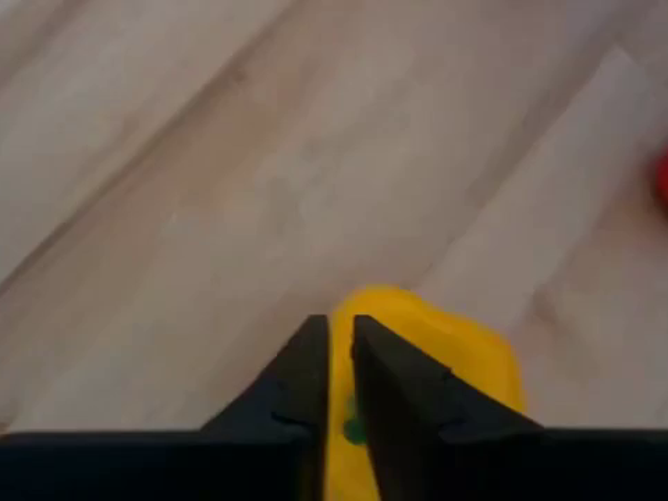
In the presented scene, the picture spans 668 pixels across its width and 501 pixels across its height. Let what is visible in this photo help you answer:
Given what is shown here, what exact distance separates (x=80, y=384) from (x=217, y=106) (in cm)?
13.9

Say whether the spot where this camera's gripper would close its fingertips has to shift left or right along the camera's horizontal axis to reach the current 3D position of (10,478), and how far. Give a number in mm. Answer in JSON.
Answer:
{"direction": "left", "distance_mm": 28}

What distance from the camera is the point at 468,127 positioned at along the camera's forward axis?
0.749 ft

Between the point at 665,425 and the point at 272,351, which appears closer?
the point at 272,351

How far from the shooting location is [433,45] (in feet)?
0.755

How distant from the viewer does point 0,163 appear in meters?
0.189

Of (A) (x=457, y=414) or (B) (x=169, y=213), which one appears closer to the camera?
(A) (x=457, y=414)

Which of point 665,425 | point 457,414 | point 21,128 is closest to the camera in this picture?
point 457,414

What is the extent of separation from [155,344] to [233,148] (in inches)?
3.75

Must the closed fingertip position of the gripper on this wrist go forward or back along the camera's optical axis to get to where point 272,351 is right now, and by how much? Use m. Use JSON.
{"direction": "forward", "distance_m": 0.091}

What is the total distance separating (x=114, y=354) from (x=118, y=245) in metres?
0.048

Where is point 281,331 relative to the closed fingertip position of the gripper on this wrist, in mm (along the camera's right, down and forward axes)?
(-26, 17, 92)

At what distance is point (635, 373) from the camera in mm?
229

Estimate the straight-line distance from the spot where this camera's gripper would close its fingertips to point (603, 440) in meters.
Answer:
0.076

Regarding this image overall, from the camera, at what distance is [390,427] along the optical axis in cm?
7.5

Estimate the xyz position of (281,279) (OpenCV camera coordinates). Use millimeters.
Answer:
(-24, 13, 205)

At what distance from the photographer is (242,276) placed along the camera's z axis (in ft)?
0.662

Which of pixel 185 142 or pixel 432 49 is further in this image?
pixel 432 49

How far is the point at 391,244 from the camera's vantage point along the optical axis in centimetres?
21.5

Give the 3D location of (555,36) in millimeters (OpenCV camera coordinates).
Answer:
(115, -111, 243)

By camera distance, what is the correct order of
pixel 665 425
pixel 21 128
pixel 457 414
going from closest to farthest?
pixel 457 414, pixel 21 128, pixel 665 425

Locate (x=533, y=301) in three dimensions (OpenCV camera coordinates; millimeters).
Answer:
(96, 25, 224)

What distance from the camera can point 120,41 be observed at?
20.3cm

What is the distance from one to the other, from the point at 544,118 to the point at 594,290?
89mm

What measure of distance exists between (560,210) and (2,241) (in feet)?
0.858

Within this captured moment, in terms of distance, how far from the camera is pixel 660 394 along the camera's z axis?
0.230 metres

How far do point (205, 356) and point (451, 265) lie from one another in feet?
0.400
